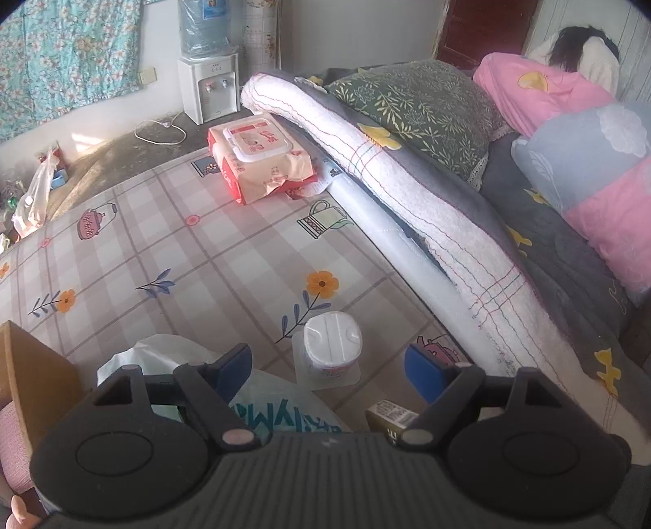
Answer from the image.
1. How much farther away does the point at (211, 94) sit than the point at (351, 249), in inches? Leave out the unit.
36.4
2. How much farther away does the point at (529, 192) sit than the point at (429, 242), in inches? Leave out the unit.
5.0
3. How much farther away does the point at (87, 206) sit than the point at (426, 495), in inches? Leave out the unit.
13.0
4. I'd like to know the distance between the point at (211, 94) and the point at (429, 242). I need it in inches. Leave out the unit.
59.1
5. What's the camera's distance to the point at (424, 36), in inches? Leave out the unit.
76.6
